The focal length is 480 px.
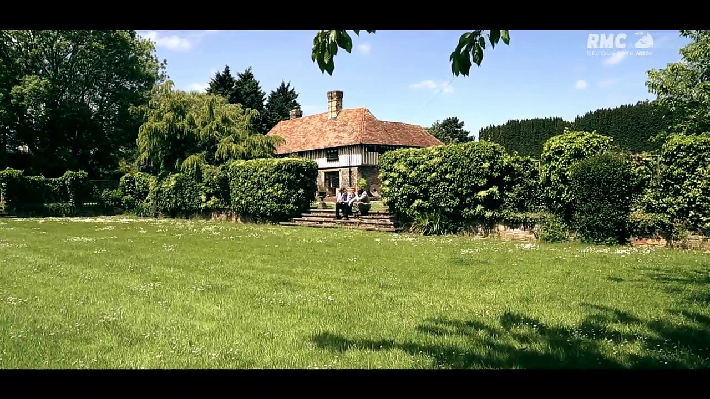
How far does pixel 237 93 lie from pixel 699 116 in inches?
1495

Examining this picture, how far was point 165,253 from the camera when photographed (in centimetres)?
1044

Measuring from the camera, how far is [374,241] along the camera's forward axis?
13000mm

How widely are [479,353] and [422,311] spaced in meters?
1.43

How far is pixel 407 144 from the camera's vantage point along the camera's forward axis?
3891 cm

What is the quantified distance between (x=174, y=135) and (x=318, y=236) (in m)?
15.5

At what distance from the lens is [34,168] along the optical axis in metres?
33.1

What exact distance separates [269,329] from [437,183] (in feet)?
37.2

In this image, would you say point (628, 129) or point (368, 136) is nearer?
point (628, 129)

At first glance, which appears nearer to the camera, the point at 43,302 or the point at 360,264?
the point at 43,302

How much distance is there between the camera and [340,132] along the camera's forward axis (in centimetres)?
3828

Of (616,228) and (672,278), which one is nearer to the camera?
(672,278)

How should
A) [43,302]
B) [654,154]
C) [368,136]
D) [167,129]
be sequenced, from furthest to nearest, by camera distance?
[368,136] > [167,129] > [654,154] > [43,302]

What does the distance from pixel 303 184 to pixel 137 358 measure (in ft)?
54.9

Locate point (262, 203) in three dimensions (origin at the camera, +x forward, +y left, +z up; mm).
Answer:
(20453, 3896, -152)

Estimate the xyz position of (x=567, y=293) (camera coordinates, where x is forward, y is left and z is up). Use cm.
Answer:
(634, -277, -123)

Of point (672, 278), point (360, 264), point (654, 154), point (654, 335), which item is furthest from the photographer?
point (654, 154)

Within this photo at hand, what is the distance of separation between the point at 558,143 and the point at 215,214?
1609cm

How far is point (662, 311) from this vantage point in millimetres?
5395

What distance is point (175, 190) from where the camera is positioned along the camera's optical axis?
24359mm

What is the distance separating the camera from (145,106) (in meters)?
29.4

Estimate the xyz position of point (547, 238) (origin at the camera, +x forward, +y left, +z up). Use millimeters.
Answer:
(13219, -5256, -1051)

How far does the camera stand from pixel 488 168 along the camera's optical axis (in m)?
14.4
